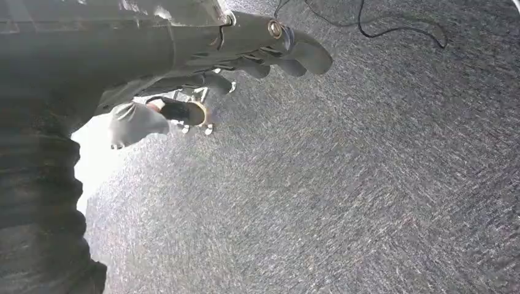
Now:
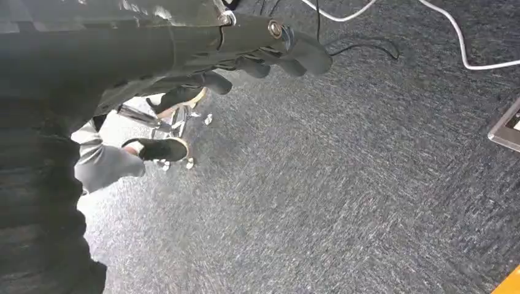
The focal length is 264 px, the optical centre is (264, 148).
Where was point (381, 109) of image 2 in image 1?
[415, 101]
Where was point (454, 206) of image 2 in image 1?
[477, 216]
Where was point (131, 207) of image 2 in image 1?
[150, 164]
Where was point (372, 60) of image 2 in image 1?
[415, 45]
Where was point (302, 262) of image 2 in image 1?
[307, 243]
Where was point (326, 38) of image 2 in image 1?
[367, 14]
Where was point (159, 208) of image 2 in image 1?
[176, 169]
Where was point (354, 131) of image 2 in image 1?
[382, 121]
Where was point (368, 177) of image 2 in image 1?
[388, 171]
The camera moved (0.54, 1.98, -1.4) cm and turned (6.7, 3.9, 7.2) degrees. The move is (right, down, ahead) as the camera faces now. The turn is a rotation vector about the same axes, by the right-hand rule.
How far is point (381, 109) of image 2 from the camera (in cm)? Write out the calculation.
In image 1: (415, 101)
Lens distortion: small
Without the rotation = (415, 101) rotated by (-6.7, -3.9, -7.2) degrees = (385, 117)
Parallax in y = 117 - 109 = 8 px, too small to triangulate
Estimated depth ≈ 63.9 cm
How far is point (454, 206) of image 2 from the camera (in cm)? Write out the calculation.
In image 1: (477, 216)
Lens distortion: small
Without the rotation = (477, 216) rotated by (-6.7, -3.9, -7.2) degrees = (463, 219)
Parallax in y = 219 - 206 = 13 px
Pixels from centre = 219 - 148 = 71 px
Depth = (focal length · move down - pixels from centre · move ahead) / parallax = (264 · 1.98 - 71 · (-1.4)) / 13 = (522.72 - (-99.4)) / 13 = 622.12 / 13 = 47.9 cm
